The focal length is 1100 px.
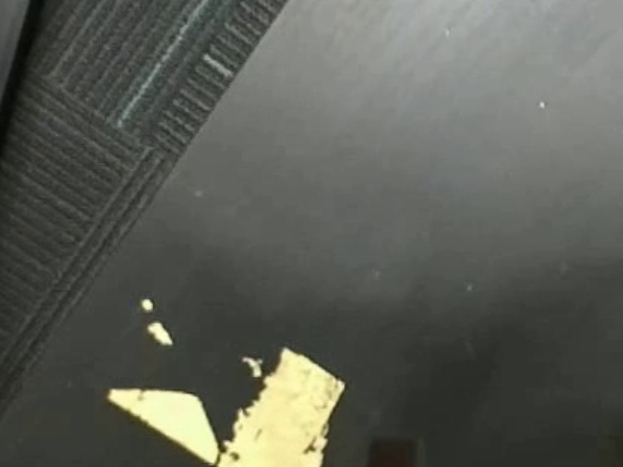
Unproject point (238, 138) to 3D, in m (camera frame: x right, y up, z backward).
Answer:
(-0.022, 0.030, -0.370)

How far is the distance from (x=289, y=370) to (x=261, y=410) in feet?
0.056

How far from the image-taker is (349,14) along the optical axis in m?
0.365

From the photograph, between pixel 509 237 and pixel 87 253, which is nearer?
pixel 509 237

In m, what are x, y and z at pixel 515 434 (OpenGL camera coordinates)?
(0.071, -0.071, -0.378)

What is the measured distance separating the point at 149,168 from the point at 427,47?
0.768 metres

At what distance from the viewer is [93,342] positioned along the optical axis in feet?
1.242

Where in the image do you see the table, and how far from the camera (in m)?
(562, 114), 0.366 m

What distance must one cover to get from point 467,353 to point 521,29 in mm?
110

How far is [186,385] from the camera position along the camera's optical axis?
37.9 centimetres

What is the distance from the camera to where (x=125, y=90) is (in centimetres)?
110.5

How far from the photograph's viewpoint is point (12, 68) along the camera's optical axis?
1.060 meters

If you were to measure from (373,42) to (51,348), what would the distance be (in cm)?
14.5

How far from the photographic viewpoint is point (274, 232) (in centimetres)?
37.2

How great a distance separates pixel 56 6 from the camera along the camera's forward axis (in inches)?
43.37

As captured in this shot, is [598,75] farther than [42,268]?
No

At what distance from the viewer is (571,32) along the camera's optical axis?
1.190 feet
